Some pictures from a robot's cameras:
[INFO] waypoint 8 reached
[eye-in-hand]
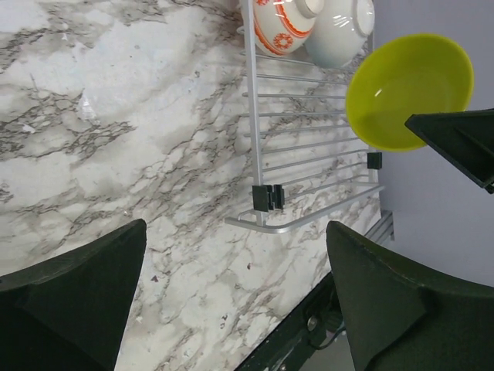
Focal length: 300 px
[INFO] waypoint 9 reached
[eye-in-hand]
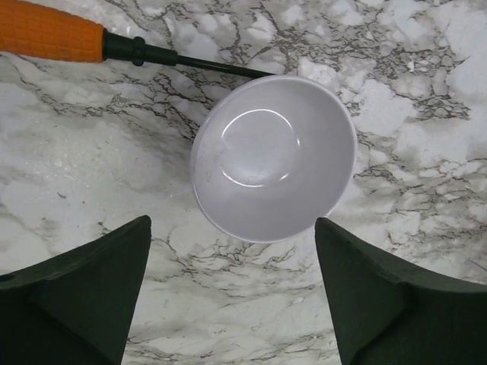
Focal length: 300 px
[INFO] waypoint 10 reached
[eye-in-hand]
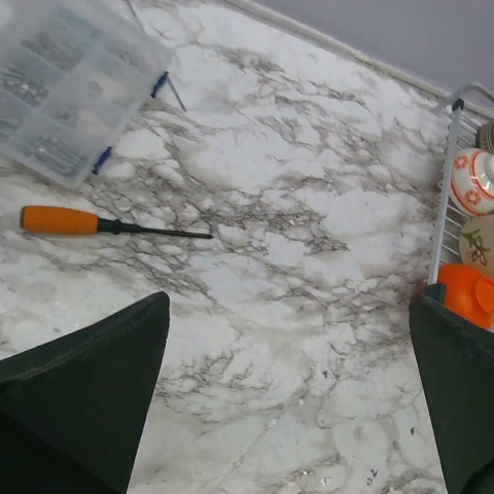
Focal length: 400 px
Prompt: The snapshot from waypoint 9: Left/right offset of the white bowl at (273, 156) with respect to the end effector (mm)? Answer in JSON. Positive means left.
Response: {"left_mm": -28}

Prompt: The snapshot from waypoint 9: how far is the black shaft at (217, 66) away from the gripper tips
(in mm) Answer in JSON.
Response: {"estimate_mm": 111}

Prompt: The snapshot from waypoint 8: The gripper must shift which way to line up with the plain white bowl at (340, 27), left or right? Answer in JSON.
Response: {"estimate": "right"}

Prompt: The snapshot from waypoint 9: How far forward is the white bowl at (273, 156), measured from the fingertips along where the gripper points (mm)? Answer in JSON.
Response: {"estimate_mm": 88}

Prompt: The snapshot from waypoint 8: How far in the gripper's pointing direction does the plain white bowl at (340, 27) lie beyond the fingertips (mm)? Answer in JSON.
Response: {"estimate_mm": 335}

